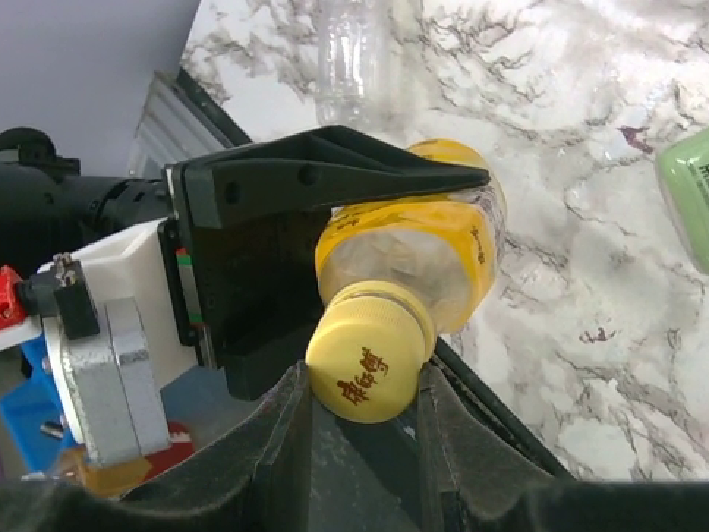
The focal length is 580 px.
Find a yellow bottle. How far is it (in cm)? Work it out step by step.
Pixel: (406, 266)
Edges: (319, 290), (478, 304)
Apparent size = sqrt((478 - 319)^2 + (304 - 290)^2) = 160 px
Real size ≈ 5.1 cm
Distance = focal length * real size / apparent size = 580 * 5.1 / 160 = 18.5 cm
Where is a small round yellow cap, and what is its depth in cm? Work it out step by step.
Pixel: (372, 342)
Edges: (343, 417), (395, 285)
Apparent size = sqrt((395 - 343)^2 + (417 - 285)^2) = 142 px
Real size ≈ 3.6 cm
Distance = focal length * real size / apparent size = 580 * 3.6 / 142 = 14.7 cm
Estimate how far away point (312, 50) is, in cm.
55.6
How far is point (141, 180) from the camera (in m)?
0.258
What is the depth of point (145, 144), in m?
0.755
